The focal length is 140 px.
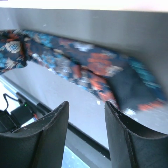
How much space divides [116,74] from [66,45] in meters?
0.09

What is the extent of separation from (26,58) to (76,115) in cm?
15.5

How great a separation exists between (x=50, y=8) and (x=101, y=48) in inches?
3.67

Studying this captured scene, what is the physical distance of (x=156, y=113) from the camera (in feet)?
0.49

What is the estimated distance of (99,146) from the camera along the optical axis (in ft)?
0.99

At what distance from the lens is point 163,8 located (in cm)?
9.8

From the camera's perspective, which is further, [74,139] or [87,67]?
[74,139]

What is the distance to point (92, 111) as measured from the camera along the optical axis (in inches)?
9.48

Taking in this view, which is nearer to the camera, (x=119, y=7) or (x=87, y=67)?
(x=119, y=7)

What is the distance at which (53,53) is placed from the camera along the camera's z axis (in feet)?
0.71

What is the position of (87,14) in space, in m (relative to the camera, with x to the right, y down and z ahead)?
(0.004, -0.075, 0.148)

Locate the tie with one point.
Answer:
(82, 64)

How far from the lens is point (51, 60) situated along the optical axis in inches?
8.94

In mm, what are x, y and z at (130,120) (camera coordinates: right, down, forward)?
(32, 25, 91)

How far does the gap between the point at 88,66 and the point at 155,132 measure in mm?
123

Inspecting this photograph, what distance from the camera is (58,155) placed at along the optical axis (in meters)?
0.10

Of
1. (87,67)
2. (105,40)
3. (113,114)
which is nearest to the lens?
(113,114)

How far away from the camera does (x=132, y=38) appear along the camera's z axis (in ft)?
0.41
